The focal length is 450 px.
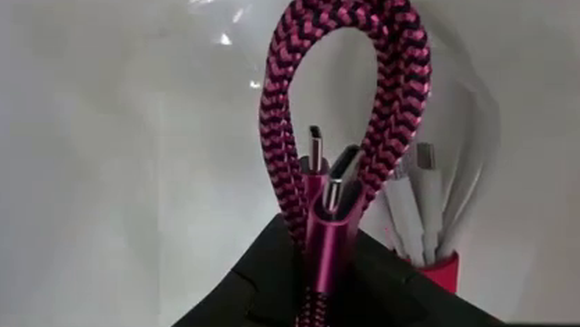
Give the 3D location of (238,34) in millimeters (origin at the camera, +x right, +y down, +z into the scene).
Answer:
(-15, -38, 132)

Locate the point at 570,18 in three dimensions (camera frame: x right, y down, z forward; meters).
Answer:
(0.075, -0.039, 0.124)

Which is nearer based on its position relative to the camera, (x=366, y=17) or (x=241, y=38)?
(x=366, y=17)

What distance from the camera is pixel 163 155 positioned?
147 mm

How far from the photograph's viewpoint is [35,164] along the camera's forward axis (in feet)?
0.509

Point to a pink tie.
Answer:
[445, 274]

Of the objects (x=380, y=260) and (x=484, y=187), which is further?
(x=484, y=187)

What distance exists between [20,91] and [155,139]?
0.049m

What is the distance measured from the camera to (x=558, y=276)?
5.91 inches

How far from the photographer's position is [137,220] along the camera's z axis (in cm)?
15.6

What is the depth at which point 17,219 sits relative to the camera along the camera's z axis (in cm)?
16.3

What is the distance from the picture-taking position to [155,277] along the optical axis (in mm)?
163

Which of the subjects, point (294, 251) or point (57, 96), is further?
point (57, 96)

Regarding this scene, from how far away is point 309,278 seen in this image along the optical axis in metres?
0.087

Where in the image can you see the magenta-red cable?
(345, 95)

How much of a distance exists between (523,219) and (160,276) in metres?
0.124

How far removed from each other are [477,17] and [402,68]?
0.194 ft

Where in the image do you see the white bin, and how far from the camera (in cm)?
(82, 152), 15.1 cm

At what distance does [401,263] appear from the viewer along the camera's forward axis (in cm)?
7.9

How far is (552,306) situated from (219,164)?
12.1 cm
